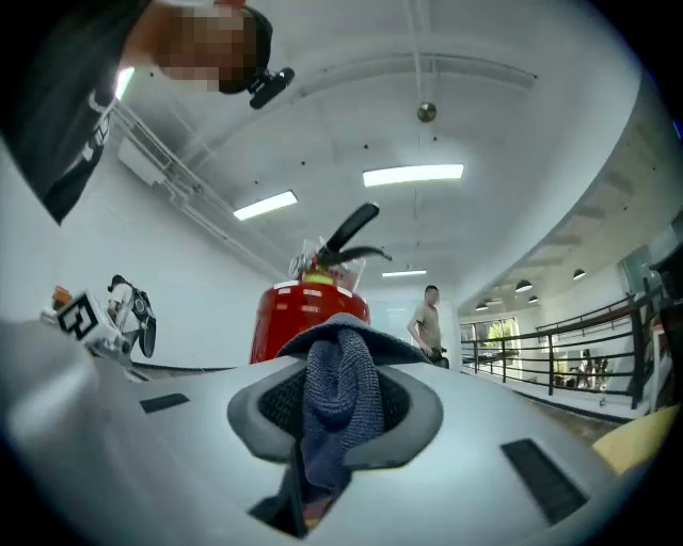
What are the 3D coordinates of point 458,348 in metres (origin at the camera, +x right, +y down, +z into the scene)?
(3.560, 2.284, 3.881)

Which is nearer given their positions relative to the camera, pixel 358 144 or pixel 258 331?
pixel 258 331

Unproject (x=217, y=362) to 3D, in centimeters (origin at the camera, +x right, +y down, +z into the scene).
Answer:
(-277.3, 207.6, 288.6)

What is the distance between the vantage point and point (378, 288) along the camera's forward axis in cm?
570.2

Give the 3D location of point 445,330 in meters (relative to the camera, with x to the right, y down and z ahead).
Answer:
(3.276, 1.797, 4.253)

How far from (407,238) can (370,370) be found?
4.57 meters

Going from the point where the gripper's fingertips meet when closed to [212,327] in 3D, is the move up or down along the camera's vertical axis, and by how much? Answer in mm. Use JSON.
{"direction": "down", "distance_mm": 1212}

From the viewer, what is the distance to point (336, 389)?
0.254 feet

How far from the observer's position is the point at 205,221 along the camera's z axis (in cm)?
257.8

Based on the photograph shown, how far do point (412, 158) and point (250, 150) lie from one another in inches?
106.50

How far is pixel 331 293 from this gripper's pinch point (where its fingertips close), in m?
0.05

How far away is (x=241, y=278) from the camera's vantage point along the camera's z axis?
3.87 meters

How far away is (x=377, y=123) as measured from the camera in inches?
69.73

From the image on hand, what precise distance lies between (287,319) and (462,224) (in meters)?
4.56

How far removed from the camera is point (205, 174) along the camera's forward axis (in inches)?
93.53

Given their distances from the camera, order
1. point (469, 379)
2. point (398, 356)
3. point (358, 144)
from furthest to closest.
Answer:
point (358, 144), point (398, 356), point (469, 379)

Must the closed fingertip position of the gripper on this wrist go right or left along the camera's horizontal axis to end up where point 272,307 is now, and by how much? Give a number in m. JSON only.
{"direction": "left", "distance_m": 0.053}

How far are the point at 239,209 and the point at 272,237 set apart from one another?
7.397 feet

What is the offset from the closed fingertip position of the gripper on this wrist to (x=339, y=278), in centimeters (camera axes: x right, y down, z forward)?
(0.9, -4.3, 10.4)

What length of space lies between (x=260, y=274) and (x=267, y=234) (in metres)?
1.22

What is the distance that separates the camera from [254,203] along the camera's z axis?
226.1 cm

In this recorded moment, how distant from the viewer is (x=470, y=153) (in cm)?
180.5

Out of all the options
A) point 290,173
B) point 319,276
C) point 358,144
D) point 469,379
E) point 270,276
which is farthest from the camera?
point 270,276

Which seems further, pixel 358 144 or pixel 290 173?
pixel 290 173

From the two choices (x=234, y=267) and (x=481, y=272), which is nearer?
(x=481, y=272)

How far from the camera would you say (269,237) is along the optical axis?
4.58m

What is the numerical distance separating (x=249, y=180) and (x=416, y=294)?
18.589ft
